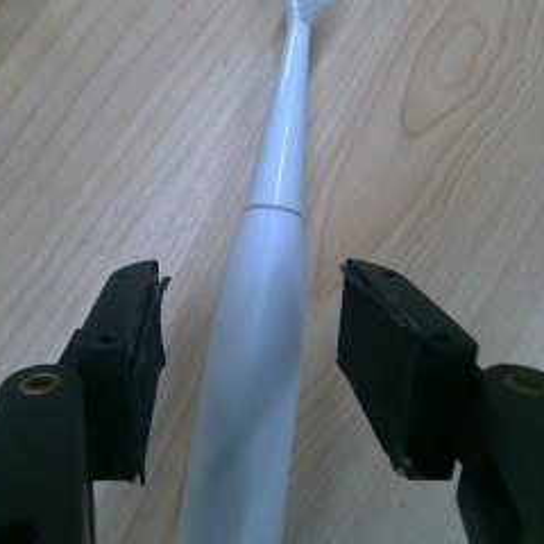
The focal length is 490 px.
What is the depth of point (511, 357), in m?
0.14
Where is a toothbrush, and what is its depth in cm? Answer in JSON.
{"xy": [261, 329], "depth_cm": 11.9}
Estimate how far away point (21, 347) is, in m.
0.14
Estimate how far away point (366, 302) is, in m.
0.09
